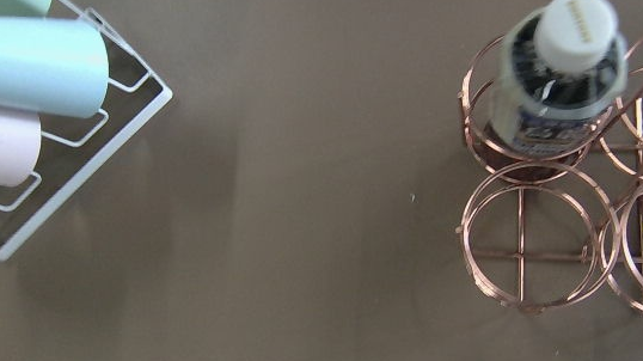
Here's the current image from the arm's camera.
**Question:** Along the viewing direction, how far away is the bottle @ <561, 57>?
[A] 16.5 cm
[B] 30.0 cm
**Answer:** B

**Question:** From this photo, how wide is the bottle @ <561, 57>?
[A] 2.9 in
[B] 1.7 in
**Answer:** A

